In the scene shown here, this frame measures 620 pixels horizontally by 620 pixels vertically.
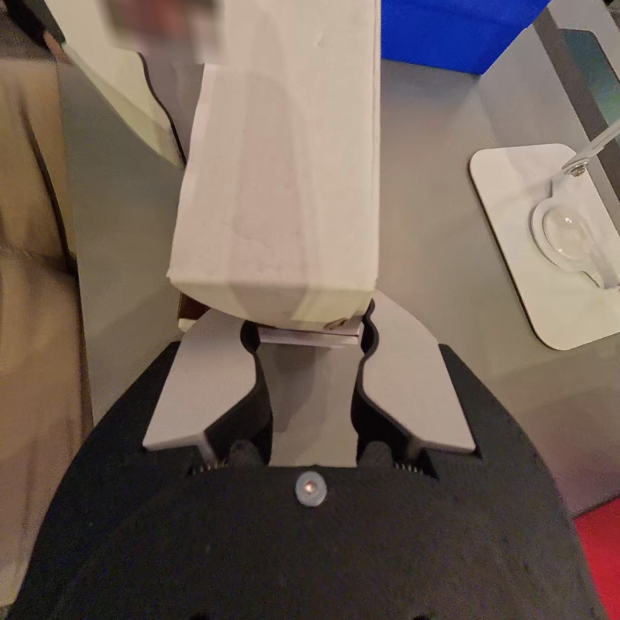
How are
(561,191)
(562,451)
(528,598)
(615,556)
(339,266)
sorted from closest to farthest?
(528,598) < (339,266) < (615,556) < (562,451) < (561,191)

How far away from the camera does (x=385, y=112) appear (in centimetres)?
27.8

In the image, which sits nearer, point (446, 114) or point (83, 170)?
point (83, 170)

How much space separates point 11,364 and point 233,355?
19.9 centimetres

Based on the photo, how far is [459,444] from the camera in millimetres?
61

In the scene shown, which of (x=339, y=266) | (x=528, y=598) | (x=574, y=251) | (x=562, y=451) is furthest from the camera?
(x=574, y=251)

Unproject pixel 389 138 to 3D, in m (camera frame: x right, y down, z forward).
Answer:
(0.083, -0.179, 0.271)

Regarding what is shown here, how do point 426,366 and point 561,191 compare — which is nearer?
point 426,366

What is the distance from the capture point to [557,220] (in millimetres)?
277

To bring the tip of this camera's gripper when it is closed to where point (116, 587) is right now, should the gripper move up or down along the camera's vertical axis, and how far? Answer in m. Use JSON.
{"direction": "down", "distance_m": 0.051}

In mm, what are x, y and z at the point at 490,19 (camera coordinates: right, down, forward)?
(180, -290, 260)

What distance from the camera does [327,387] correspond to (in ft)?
0.667

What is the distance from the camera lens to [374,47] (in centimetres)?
7.6

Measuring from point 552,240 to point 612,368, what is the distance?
0.466 feet

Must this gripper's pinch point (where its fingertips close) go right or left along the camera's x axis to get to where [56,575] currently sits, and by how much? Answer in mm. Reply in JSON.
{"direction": "left", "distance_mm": 41}

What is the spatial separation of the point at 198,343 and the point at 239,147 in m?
0.062

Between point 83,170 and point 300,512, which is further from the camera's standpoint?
point 83,170

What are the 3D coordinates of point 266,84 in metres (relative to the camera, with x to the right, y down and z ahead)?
(-0.012, -0.065, 0.075)

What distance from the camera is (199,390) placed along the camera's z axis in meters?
0.072

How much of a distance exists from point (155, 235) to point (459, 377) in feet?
0.724

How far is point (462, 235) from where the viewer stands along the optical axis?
0.262 m

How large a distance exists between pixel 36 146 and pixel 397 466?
1.133 feet

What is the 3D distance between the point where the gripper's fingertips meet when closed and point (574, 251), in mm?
310

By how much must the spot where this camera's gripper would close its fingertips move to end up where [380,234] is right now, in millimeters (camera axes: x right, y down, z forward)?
(66, -61, 101)

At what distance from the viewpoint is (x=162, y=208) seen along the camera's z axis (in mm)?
208

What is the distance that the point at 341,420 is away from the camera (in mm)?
200
